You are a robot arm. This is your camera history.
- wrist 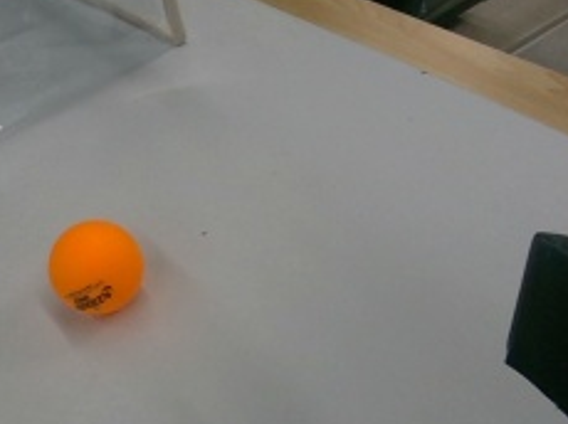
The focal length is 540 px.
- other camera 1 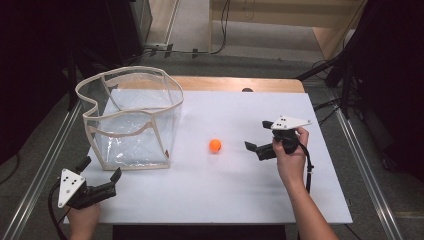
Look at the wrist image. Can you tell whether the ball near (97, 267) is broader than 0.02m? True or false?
True
